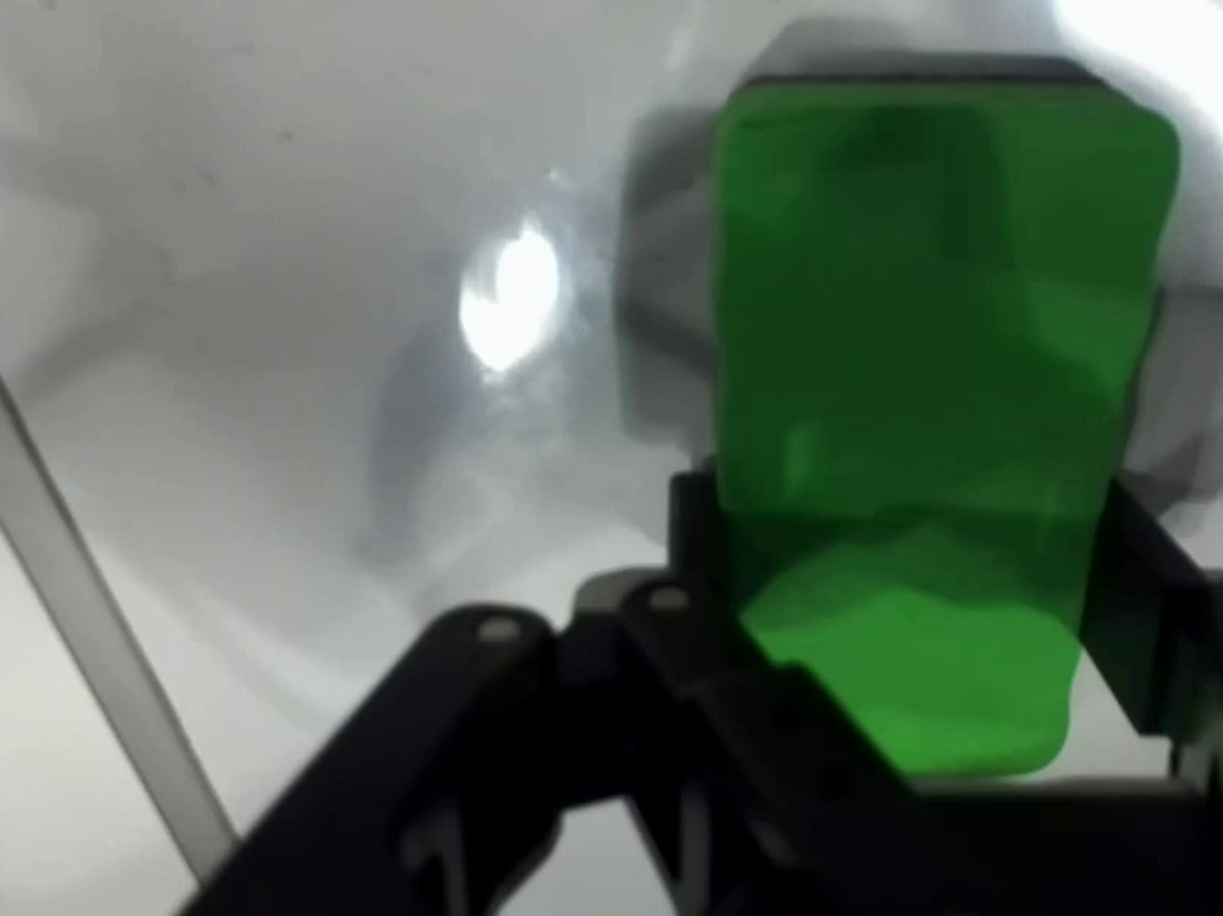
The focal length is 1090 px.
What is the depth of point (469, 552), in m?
0.191
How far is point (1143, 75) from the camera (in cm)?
14.6
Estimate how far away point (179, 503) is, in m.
0.193
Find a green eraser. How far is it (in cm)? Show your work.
Location: (942, 327)
Edges: (716, 414), (1128, 434)
Size in the image = sqrt((1128 - 716)^2 + (434 - 414)^2) = 412 px
Actual size: about 5.4 cm
Distance = focal length * actual size / size in the image = 1090 * 5.4 / 412 = 14.3 cm
